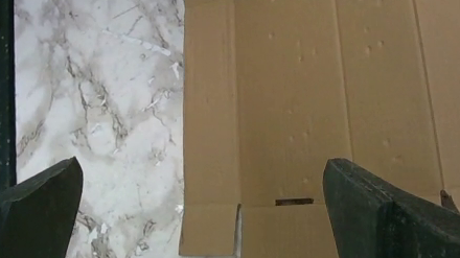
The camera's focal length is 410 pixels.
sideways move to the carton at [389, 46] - Right 0.111 meters
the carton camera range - 0.248 meters
